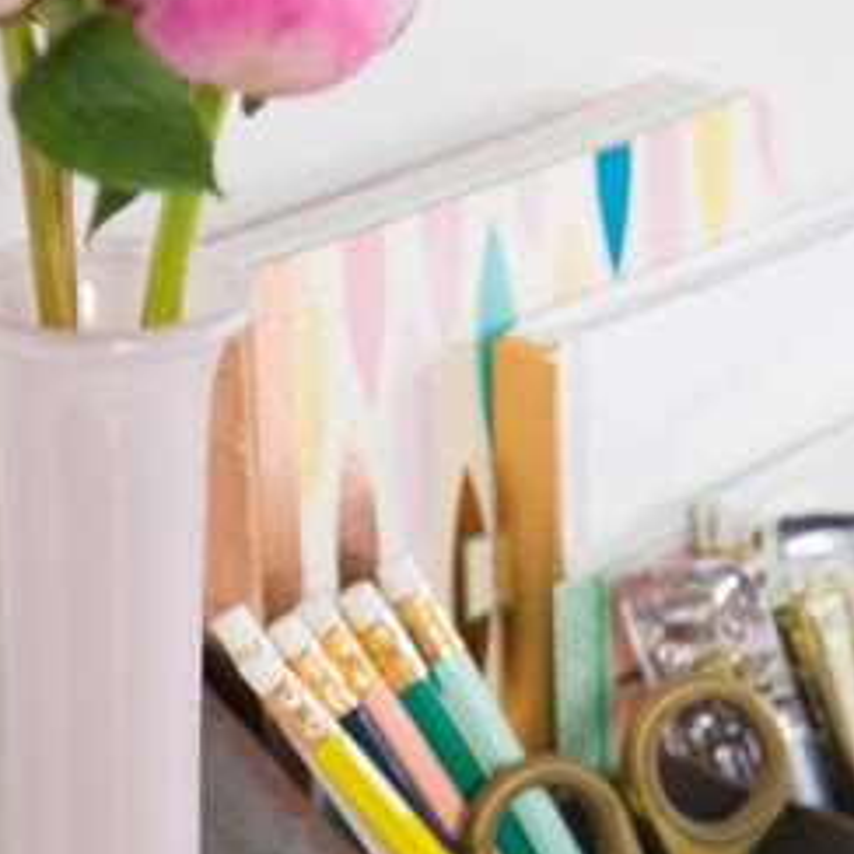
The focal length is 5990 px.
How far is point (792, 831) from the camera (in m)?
1.447
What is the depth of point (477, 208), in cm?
145.9
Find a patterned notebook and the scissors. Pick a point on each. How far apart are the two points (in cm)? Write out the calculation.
Patterned notebook: at (432, 323), depth ~ 145.4 cm
Scissors: at (645, 831), depth ~ 143.0 cm
Gap across the image ~ 13.3 cm
Depth gap = 145.4 - 143.0 = 2.4 cm
Total distance = sqrt(gap across the image**2 + depth gap**2) = sqrt(13.3**2 + 2.4**2) = 13.5 cm
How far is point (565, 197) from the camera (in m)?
1.484
